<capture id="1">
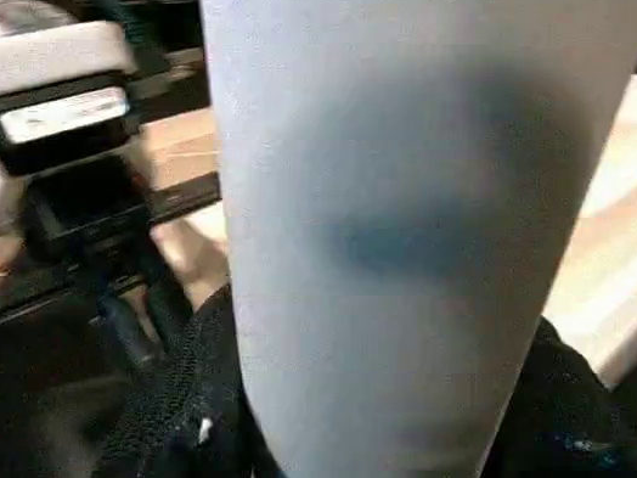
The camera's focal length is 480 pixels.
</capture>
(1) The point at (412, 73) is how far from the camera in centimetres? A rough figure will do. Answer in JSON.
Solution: {"answer_cm": 4}
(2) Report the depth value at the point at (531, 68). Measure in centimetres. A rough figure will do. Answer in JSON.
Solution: {"answer_cm": 4}
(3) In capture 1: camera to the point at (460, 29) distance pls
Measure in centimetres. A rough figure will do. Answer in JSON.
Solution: {"answer_cm": 4}
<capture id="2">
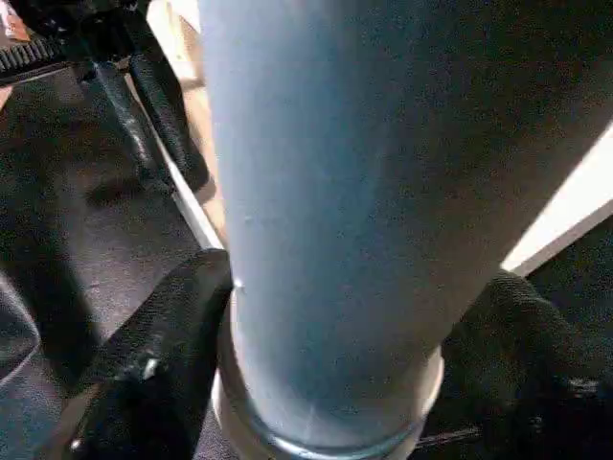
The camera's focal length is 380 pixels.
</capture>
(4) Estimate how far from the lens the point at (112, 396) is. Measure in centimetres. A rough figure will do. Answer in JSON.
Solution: {"answer_cm": 6}
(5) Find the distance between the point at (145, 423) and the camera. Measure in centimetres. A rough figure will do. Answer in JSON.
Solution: {"answer_cm": 6}
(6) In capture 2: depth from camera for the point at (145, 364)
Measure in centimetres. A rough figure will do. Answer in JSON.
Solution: {"answer_cm": 6}
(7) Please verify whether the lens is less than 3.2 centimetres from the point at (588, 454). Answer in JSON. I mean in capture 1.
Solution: {"answer": false}
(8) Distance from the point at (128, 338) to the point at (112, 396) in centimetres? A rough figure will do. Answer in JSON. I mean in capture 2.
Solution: {"answer_cm": 1}
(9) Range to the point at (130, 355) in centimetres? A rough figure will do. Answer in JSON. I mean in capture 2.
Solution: {"answer_cm": 6}
